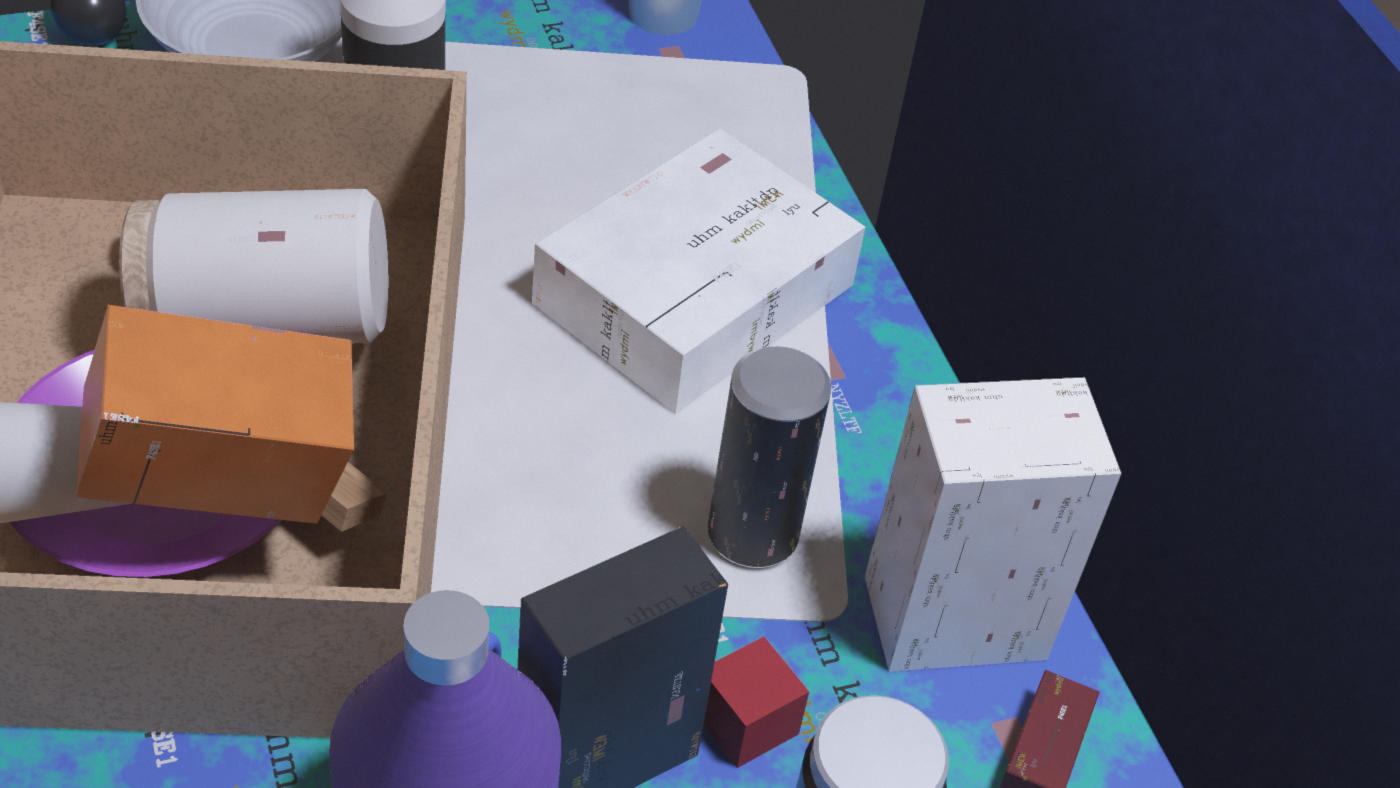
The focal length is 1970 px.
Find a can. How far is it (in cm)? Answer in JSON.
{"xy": [767, 455], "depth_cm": 103.9}
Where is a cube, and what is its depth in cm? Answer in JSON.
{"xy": [754, 702], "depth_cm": 100.8}
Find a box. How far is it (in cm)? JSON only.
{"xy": [627, 659], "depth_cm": 91.5}
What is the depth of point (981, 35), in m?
1.581
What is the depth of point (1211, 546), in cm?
137.8
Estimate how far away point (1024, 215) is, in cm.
156.4
